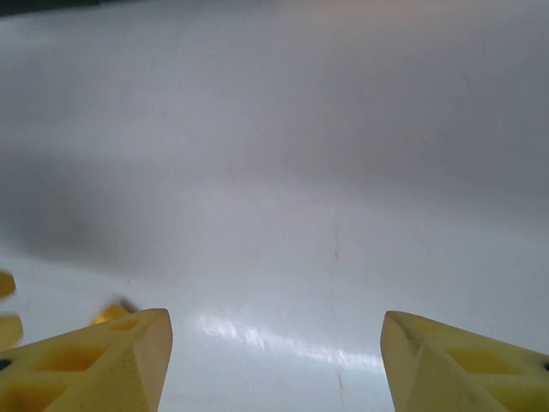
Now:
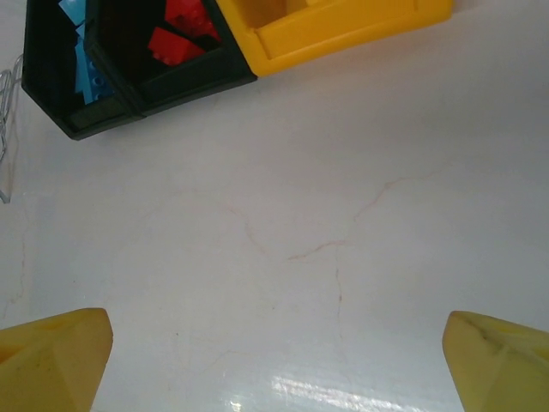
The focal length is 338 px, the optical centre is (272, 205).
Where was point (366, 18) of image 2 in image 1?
out of view
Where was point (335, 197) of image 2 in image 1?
[344, 147]
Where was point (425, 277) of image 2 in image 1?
[433, 241]
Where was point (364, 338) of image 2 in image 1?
[358, 298]
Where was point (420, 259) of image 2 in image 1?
[430, 223]
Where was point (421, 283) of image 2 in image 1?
[427, 247]
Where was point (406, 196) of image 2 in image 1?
[425, 154]
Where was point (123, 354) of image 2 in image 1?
[52, 304]
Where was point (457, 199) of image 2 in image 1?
[479, 165]
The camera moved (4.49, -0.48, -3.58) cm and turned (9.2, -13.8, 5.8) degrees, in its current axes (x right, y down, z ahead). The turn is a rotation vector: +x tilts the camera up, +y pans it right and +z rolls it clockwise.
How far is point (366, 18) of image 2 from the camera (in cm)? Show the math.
In image 1: out of view, so can't triangulate
Estimated depth ~ 18.1 cm
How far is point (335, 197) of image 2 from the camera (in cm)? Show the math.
In image 1: (344, 147)
Lens distortion: small
Corrected for the turn = (344, 147) rotated by (-9.2, 13.8, -5.8) degrees = (429, 188)
Shift in x = 429 - 335 = 94 px
Pixels from centre = 429 - 272 = 157 px
Depth = (focal length * move right - pixels from centre * move ahead) / shift = (338 * 4.49 - 157 * (-3.58)) / 94 = (1517.62 - (-562.06)) / 94 = 2079.68 / 94 = 22.1 cm
